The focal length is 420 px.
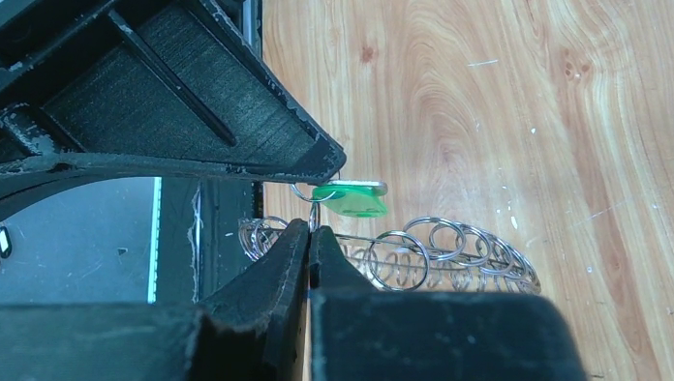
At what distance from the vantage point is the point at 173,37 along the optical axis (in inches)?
4.90

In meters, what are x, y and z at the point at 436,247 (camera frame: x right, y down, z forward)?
(0.075, 0.043, 0.318)

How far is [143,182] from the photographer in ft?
1.518

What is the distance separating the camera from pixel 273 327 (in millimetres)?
65

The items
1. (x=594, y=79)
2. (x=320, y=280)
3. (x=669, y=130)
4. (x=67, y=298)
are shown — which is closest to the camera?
(x=320, y=280)

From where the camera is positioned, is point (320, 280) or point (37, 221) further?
point (37, 221)

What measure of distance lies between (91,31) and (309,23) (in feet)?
1.125

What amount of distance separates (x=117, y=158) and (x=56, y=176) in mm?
19

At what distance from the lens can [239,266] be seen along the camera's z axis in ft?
1.268

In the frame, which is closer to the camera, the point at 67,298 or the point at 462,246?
the point at 462,246

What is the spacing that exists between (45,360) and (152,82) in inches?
4.23

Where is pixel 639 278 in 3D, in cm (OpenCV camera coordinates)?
(19.0, 5.5, 26.3)

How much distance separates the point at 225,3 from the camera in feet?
1.488

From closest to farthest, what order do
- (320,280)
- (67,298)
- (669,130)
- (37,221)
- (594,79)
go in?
(320,280) → (669,130) → (594,79) → (67,298) → (37,221)

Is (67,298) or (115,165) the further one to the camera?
(67,298)

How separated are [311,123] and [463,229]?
20.5 centimetres

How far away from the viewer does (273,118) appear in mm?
131

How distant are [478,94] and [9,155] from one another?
30.9 centimetres

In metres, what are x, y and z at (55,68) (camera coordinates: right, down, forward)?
(-0.076, -0.033, 0.109)

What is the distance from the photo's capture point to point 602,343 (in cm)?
26.3

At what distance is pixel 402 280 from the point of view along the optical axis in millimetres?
325

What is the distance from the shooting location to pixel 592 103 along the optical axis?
0.298 meters

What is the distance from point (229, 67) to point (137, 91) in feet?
0.094
